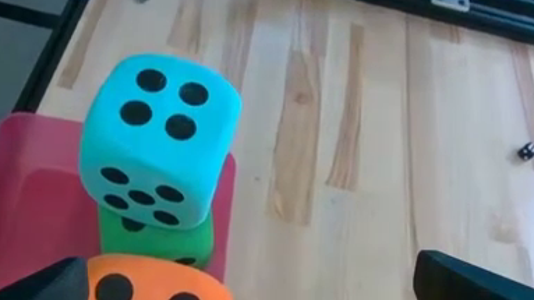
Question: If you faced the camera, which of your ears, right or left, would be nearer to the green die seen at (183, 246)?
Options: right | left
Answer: right

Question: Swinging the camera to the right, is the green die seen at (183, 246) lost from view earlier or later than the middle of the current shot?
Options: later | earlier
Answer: earlier

